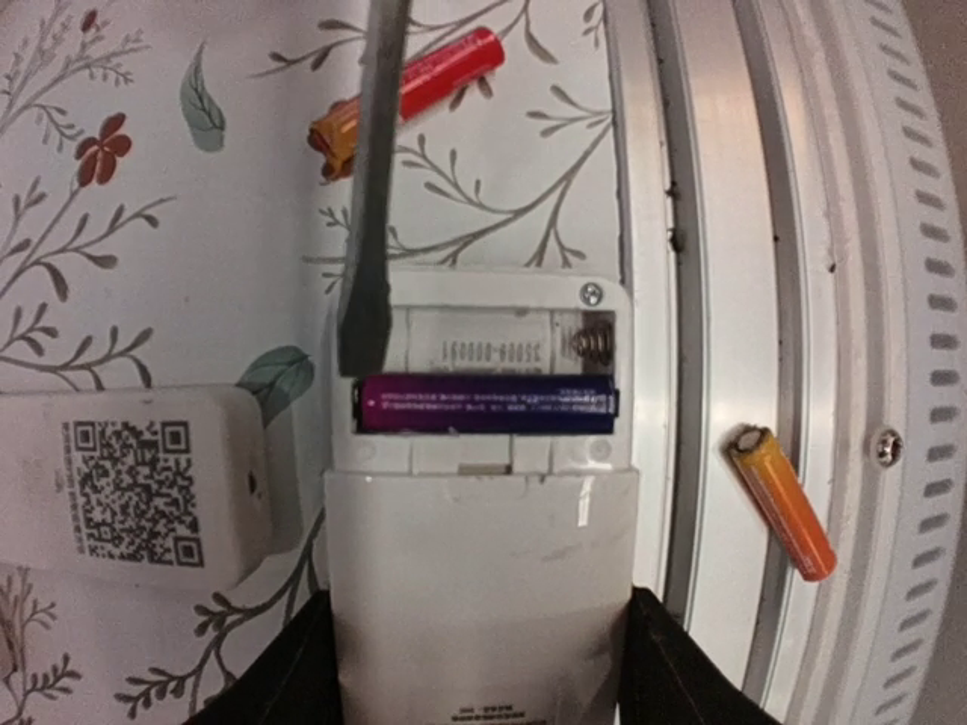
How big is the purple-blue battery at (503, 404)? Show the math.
True size ≈ 4.4 cm
Endpoints: (355, 404), (617, 404)
Size in the image = 617 − 355 = 262 px
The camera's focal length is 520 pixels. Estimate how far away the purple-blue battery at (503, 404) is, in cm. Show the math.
Depth = focal length × true size / size in the image = 520 × 4.4 / 262 = 8.7 cm
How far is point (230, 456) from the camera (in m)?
0.076
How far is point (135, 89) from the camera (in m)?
0.095
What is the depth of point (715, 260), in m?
0.106
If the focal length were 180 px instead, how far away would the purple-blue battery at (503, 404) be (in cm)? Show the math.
Depth = focal length × true size / size in the image = 180 × 4.4 / 262 = 3.0 cm
